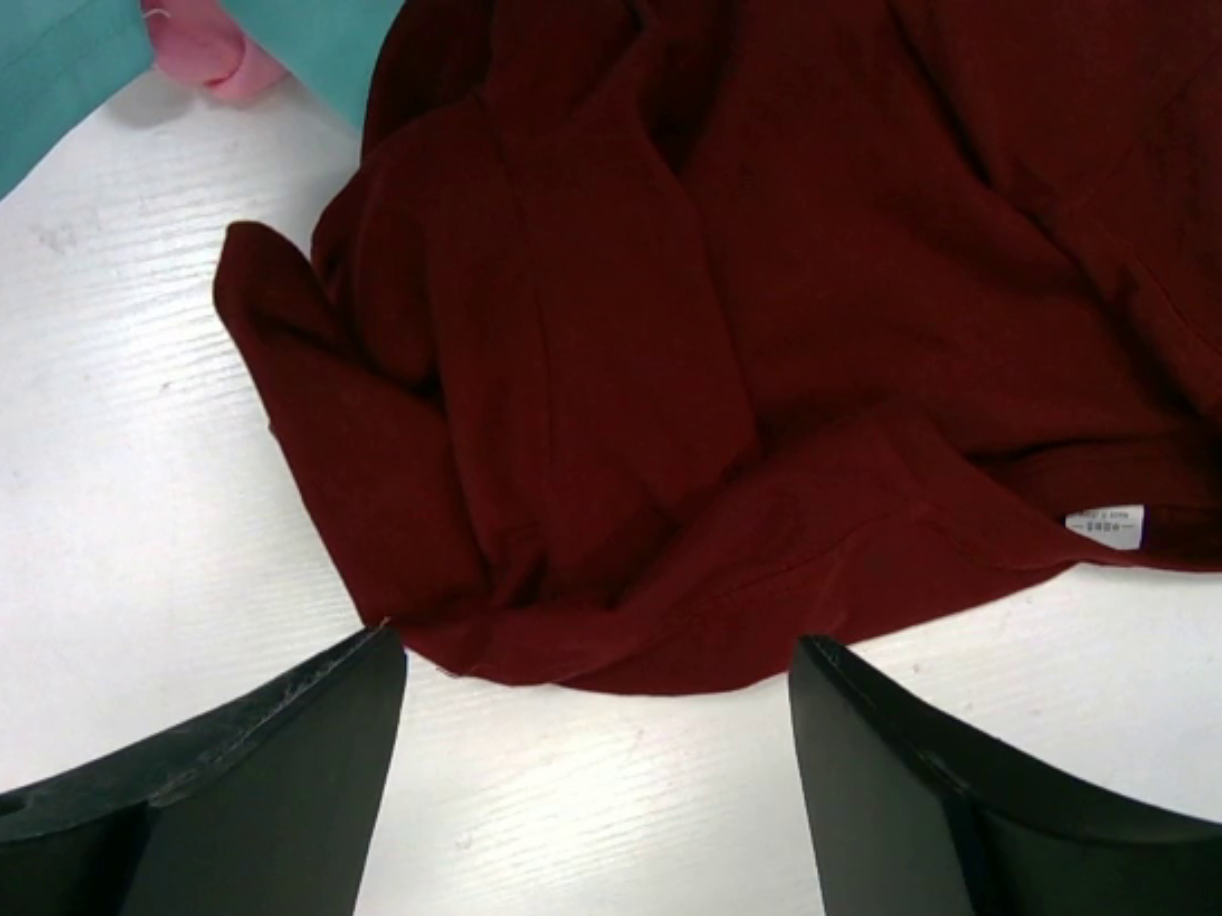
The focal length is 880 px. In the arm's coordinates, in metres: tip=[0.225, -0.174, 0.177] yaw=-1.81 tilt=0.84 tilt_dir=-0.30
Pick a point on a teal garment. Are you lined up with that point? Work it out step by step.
Teal garment: at (14, 72)
Where the gripper would land, going straight down: (578, 588)
Offset right in the picture ≈ -0.109 m
Offset up in the picture ≈ 0.106 m
Picture right, in the arm's axes = (cos(yaw), sin(yaw)) = (cos(-1.81), sin(-1.81)) = (-0.237, -0.972)
Picture up, in the arm's axes = (-sin(yaw), cos(yaw)) = (0.972, -0.237)
Move = offset right × picture right + offset up × picture up = -0.109 × (-0.237, -0.972) + 0.106 × (0.972, -0.237) = (0.129, 0.081) m
Target = tip + move = (0.225, -0.174) + (0.129, 0.081) = (0.354, -0.093) m
Length of the move = √(0.129² + 0.081²) = 0.152 m
Lined up (within 0.02 m)? 0.152 ≥ 0.02, so no
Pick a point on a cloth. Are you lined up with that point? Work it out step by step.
Cloth: at (718, 329)
Where the gripper would land, going straight down: (578, 588)
Offset right in the picture ≈ 0.039 m
Offset up in the picture ≈ 0.075 m
Picture right, in the arm's axes = (cos(yaw), sin(yaw)) = (cos(-1.81), sin(-1.81)) = (-0.237, -0.972)
Picture up, in the arm's axes = (-sin(yaw), cos(yaw)) = (0.972, -0.237)
Move = offset right × picture right + offset up × picture up = 0.039 × (-0.237, -0.972) + 0.075 × (0.972, -0.237) = (0.064, -0.056) m
Target = tip + move = (0.225, -0.174) + (0.064, -0.056) = (0.289, -0.230) m
Length of the move = √(0.064² + (-0.056)²) = 0.085 m
Lined up (within 0.02 m)? 0.085 ≥ 0.02, so no
